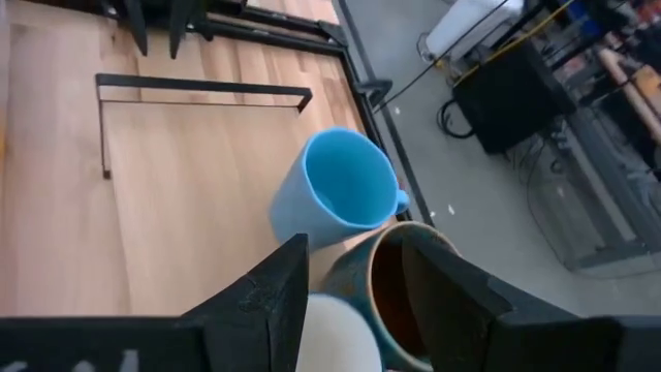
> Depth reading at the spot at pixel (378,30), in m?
The z-distance from the camera to the spot at pixel (378,30) is 2.54 metres.
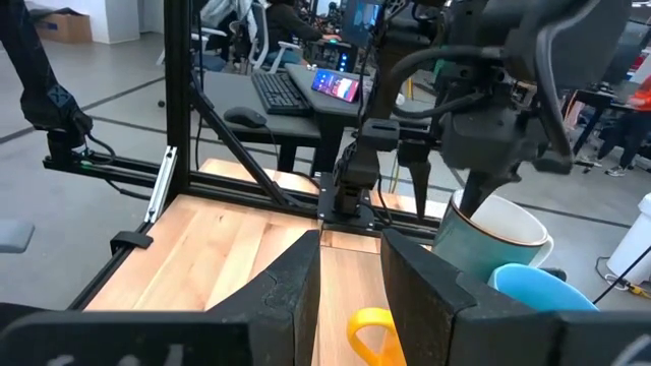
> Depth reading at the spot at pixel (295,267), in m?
The z-distance from the camera to the spot at pixel (295,267) is 0.08 metres.
